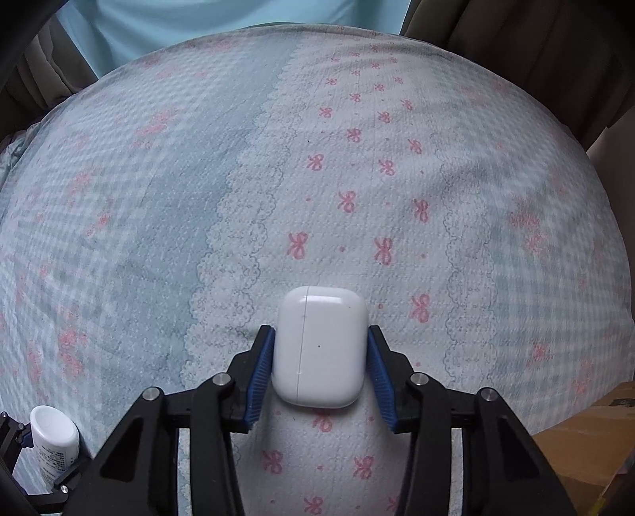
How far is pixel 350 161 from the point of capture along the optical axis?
0.498 ft

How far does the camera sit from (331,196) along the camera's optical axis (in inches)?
5.64

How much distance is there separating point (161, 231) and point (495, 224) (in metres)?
0.230

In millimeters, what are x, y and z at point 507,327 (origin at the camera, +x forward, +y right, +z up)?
(118, 121, -36)

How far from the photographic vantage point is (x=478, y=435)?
1.89 inches

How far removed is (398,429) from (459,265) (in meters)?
0.106

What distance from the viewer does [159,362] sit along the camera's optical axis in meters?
0.112

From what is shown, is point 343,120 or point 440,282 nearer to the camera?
point 440,282

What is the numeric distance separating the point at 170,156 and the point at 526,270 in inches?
11.33

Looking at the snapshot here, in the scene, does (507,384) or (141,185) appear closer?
(507,384)

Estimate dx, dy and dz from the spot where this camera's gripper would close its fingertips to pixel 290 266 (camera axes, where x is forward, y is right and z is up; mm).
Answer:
(1, -15, 39)

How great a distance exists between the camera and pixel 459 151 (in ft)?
0.524

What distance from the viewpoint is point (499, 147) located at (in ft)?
0.550

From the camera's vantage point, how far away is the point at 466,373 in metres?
0.111

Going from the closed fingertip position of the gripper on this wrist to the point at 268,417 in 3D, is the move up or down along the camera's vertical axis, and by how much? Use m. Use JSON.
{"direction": "down", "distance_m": 0.038}

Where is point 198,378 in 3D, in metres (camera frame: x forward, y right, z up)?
(0.111, -0.064, -0.058)

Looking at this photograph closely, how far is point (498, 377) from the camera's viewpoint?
10.9 centimetres

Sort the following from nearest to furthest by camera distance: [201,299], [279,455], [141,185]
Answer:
[279,455] < [201,299] < [141,185]

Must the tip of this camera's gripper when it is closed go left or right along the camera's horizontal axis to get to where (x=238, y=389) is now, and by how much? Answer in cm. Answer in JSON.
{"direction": "left", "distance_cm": 2.7}

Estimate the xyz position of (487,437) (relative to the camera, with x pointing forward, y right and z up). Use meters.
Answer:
(0.043, 0.047, -0.046)

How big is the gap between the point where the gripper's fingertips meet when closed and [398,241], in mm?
70

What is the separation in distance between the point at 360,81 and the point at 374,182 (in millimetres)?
140

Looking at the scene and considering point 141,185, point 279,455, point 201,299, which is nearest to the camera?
point 279,455

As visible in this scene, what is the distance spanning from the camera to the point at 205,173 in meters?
0.149

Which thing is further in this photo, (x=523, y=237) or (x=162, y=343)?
(x=523, y=237)

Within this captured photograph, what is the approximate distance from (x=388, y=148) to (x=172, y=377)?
20.5cm

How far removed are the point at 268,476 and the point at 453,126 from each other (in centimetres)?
29.9
